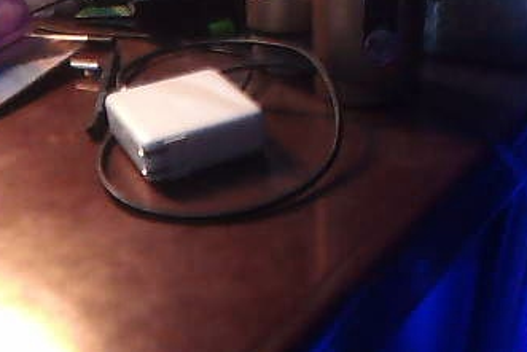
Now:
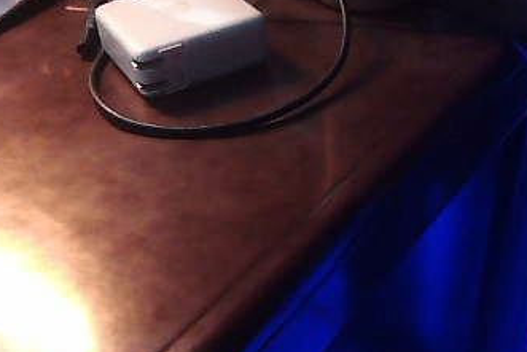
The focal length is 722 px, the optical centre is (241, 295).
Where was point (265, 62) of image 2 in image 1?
[263, 152]
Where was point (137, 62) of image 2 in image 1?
[144, 151]
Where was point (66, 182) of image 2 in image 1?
[74, 263]
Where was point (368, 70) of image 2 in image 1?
[359, 164]
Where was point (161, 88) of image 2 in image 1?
[164, 175]
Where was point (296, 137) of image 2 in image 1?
[291, 227]
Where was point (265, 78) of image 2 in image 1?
[262, 167]
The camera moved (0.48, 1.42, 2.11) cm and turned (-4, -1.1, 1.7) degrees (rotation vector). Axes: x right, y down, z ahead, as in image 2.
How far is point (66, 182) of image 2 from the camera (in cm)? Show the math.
Same point in image 1: (74, 263)
Lens distortion: small
Corrected for the turn = (74, 263) rotated by (4, 1.1, -1.7) degrees = (86, 217)
Disparity in y = 217 - 182 = 35 px
Pixels from centre = 217 - 295 = -78 px
Depth = (focal length * move down - pixels from centre * move ahead) / disparity = (722 * 1.42 - (-78) * 2.11) / 35 = (1025.24 - (-164.58)) / 35 = 1189.82 / 35 = 34.0 cm
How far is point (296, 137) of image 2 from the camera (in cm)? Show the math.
Same point in image 1: (291, 227)
Lens distortion: small
Corrected for the turn = (291, 227) rotated by (4, 1.1, -1.7) degrees = (303, 174)
Disparity in y = 174 - 137 = 37 px
Pixels from centre = 174 - 295 = -121 px
Depth = (focal length * move down - pixels from centre * move ahead) / disparity = (722 * 1.42 - (-121) * 2.11) / 37 = (1025.24 - (-255.31)) / 37 = 1280.55 / 37 = 34.6 cm
